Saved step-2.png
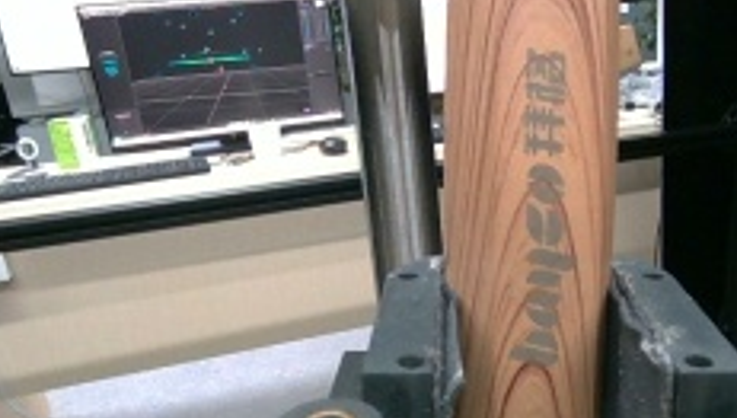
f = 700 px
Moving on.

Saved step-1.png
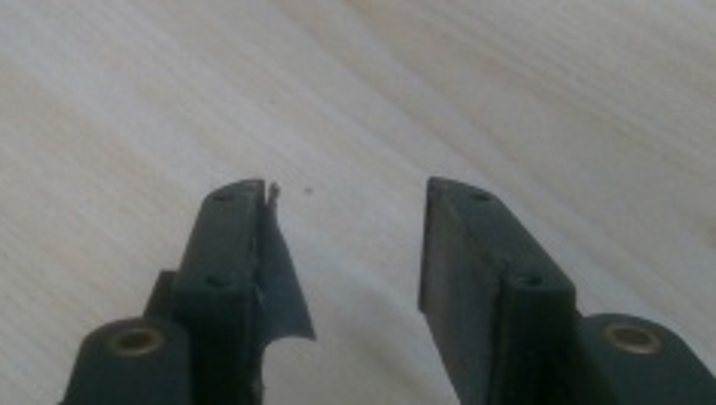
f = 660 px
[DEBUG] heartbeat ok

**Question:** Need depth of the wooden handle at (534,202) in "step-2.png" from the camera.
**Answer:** Roughly 0.3 ft from the viewpoint.

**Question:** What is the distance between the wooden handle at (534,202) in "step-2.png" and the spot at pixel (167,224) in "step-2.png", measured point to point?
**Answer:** That's roughly 3.4 ft.

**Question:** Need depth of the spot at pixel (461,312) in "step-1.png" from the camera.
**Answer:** That's 0.3 ft.

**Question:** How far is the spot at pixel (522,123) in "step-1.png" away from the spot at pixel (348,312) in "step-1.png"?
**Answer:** Best guess: 0.2 ft.

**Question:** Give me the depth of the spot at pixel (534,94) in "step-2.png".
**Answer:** The depth is 0.3 ft.

